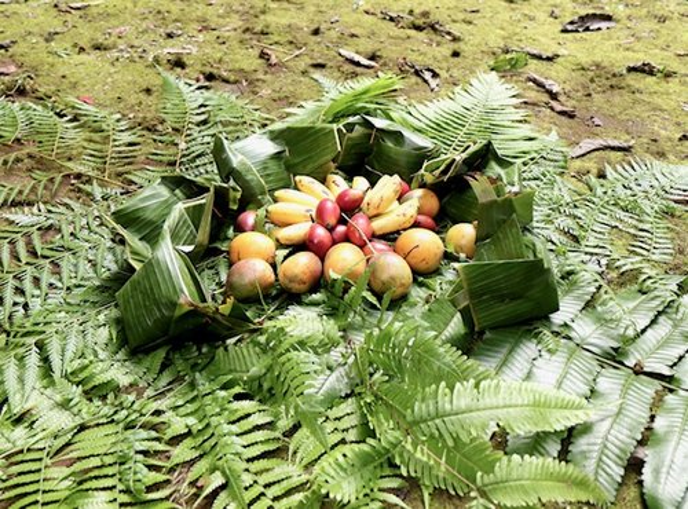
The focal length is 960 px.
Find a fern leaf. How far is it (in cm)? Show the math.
Location: (476, 118)
Edges: (402, 116), (538, 136)
Apparent size = sqrt((538 - 402)**2 + (136 - 116)**2) = 137 px
Physical size ~ 27.0 cm
Distance from the camera = focal length * physical size / apparent size = 960 * 27.0 / 137 = 189.2 cm
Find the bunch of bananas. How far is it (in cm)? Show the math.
Location: (346, 201)
Edges: (267, 209), (417, 200)
Apparent size = sqrt((417 - 267)**2 + (209 - 200)**2) = 150 px
Physical size ~ 25.3 cm
Distance from the camera = focal length * physical size / apparent size = 960 * 25.3 / 150 = 161.9 cm
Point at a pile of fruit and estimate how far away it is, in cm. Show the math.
Location: (343, 237)
Edges: (230, 251), (469, 223)
Apparent size = sqrt((469 - 230)**2 + (251 - 223)**2) = 241 px
Physical size ~ 39.6 cm
Distance from the camera = focal length * physical size / apparent size = 960 * 39.6 / 241 = 157.7 cm
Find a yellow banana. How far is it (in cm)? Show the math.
Location: (289, 213)
Edges: (267, 213), (314, 213)
Apparent size = 314 - 267 = 47 px
Physical size ~ 7.9 cm
Distance from the camera = focal length * physical size / apparent size = 960 * 7.9 / 47 = 161.4 cm
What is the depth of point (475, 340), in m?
1.480
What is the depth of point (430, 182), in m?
1.660
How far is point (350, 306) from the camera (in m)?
1.475
